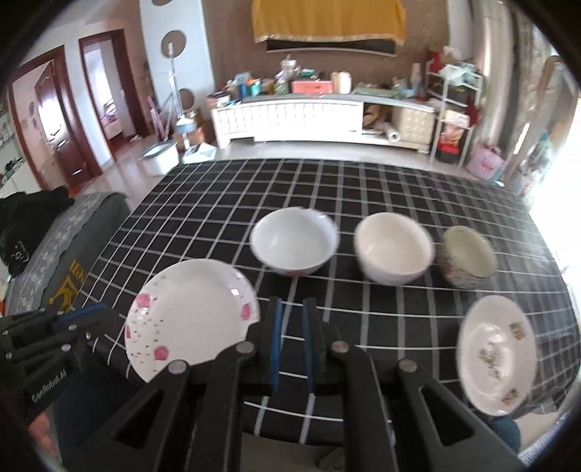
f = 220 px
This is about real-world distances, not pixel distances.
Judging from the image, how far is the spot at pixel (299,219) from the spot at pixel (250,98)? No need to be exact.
1.53 m
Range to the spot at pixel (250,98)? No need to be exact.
1.38 m
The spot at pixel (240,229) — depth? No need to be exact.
0.40 m
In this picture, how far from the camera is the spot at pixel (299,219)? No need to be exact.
0.34 m
